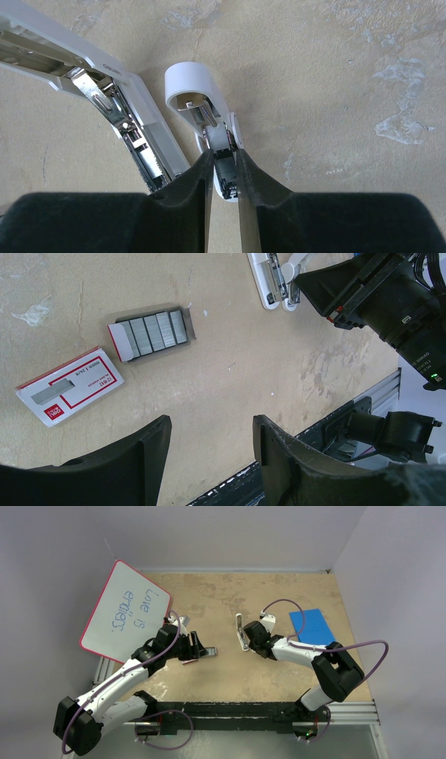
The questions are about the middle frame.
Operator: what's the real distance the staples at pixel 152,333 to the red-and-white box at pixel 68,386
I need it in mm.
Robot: 88 mm or so.
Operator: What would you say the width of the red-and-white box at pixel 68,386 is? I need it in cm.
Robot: It measures about 3.8 cm.
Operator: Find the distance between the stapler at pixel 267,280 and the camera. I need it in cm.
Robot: Its depth is about 30.9 cm.
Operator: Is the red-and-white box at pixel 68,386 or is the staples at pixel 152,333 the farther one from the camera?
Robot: Farther: the staples
